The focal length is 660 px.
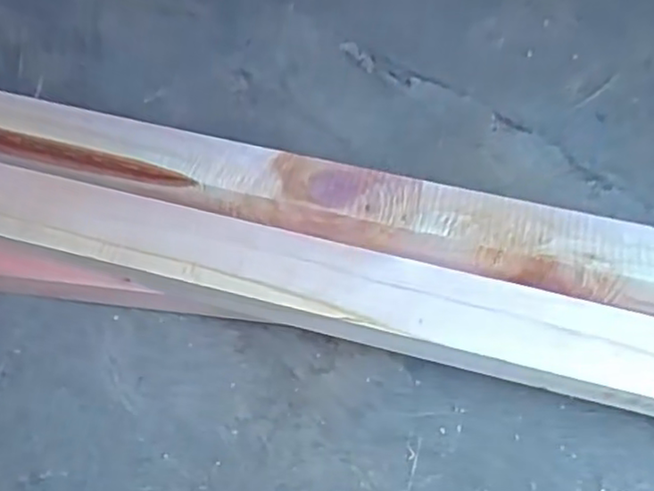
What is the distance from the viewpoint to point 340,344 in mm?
476

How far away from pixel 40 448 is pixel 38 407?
30 mm

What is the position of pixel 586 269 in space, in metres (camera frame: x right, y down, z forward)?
(0.173, 0.020, 0.462)

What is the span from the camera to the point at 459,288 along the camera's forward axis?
445 millimetres

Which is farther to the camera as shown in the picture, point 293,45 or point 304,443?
point 293,45

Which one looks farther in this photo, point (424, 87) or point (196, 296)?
point (424, 87)

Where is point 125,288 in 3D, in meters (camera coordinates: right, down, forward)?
(-0.144, 0.033, 0.461)

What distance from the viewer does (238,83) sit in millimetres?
596

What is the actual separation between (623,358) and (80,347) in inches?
14.54

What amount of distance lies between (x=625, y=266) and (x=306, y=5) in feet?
1.229

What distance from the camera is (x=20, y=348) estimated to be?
18.05 inches

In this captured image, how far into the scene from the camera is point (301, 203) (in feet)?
1.561

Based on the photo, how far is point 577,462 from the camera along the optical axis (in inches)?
17.65

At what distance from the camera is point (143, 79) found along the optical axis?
0.601m

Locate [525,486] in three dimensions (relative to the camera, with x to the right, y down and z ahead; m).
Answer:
(0.132, 0.164, 0.436)

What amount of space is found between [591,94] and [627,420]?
0.303 meters

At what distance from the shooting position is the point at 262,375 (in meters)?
0.466

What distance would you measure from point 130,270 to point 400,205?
0.194m

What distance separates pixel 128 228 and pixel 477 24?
40.0 cm

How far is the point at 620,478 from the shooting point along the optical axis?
44.7 centimetres
